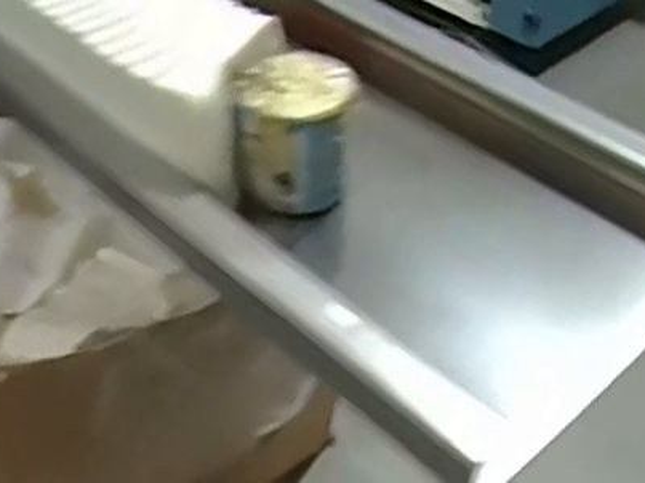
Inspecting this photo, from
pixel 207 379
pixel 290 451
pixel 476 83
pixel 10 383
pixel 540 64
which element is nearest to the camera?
pixel 476 83

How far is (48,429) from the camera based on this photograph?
0.909 m

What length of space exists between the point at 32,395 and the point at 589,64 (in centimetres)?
179.4

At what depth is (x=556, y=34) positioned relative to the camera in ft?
7.245

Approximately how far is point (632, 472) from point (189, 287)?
33.47 inches

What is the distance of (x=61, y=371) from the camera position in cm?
87.4

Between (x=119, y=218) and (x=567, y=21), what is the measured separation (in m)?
1.402

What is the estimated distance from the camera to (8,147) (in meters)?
1.165

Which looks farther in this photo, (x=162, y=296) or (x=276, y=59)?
(x=162, y=296)

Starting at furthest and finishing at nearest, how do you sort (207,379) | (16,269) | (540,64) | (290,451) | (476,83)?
1. (540,64)
2. (290,451)
3. (16,269)
4. (207,379)
5. (476,83)

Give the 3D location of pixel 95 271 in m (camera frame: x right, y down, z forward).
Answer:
(-0.263, 0.034, 1.061)

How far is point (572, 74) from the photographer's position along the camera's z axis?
7.521ft

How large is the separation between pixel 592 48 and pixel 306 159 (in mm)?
1861

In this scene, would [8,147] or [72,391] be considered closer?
[72,391]

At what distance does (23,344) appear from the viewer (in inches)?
38.52

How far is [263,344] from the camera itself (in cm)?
96.7

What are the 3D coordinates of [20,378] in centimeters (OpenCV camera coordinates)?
(-28.6, 12.9, 86.5)

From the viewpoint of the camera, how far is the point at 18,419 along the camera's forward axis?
889mm

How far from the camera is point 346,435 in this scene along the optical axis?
5.242 ft

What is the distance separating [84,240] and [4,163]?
140mm

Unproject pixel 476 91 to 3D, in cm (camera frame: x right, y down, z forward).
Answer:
(12.3, -12.0, 73.9)

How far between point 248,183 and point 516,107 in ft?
0.722

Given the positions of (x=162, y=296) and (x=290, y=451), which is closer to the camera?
(x=162, y=296)
